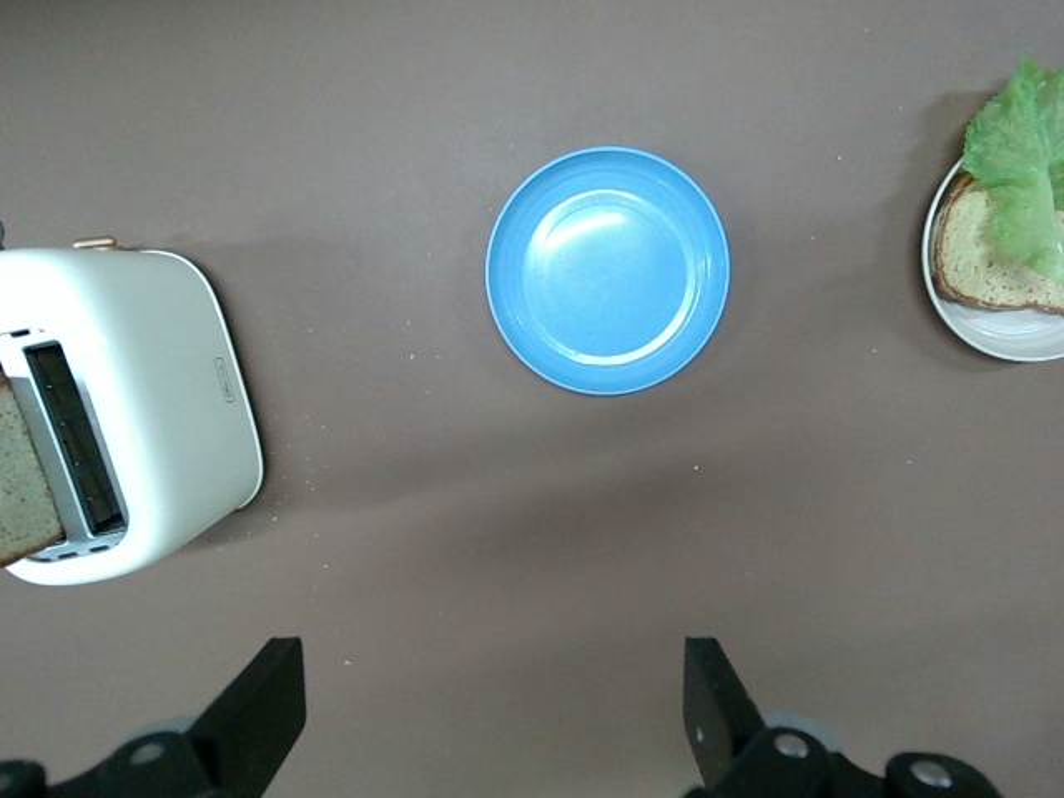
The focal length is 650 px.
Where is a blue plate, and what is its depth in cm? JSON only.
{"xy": [607, 250], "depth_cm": 53.6}
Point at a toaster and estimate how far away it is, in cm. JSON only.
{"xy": [120, 366], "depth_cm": 40.8}
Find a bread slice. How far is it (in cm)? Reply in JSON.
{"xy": [973, 275], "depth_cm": 52.0}
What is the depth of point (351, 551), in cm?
59.7
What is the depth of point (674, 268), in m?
0.54
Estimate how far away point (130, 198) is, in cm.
53.8
